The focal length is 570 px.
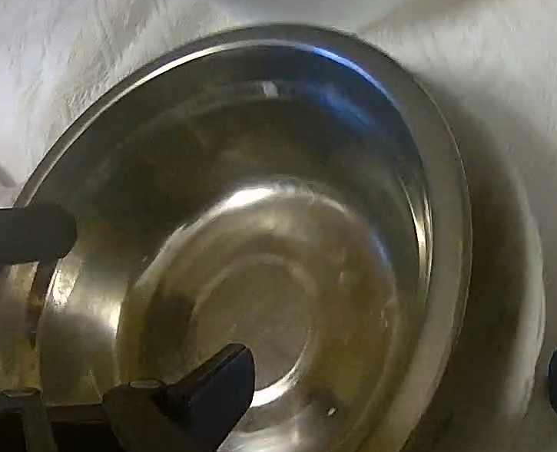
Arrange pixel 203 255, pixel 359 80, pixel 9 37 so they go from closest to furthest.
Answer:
pixel 359 80 → pixel 203 255 → pixel 9 37

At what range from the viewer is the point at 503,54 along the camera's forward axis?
0.698 feet

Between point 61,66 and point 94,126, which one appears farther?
point 61,66

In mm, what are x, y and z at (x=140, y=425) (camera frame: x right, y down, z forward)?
(-22, 29, 81)

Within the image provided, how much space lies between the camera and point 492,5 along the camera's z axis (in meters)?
0.227

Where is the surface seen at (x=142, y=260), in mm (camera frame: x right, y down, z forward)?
(-46, 12, 190)

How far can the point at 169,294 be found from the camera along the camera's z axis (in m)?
0.185

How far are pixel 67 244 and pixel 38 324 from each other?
0.028m

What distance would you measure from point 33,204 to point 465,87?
0.552 ft

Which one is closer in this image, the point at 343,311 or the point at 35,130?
the point at 343,311

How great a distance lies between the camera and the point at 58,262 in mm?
181

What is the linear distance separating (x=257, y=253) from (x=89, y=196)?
0.205ft

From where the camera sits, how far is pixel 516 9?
220mm

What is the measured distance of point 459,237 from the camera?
0.365 ft

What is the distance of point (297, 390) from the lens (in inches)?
6.28

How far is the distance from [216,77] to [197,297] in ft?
0.227

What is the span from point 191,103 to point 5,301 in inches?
3.51

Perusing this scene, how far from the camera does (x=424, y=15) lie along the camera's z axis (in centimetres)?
24.3

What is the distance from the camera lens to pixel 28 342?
166mm

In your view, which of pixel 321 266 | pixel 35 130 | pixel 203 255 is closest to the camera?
pixel 321 266

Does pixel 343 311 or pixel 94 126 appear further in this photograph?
pixel 94 126

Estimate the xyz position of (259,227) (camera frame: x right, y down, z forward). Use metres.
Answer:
(-0.006, 0.000, 0.178)

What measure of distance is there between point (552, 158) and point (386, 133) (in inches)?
3.24
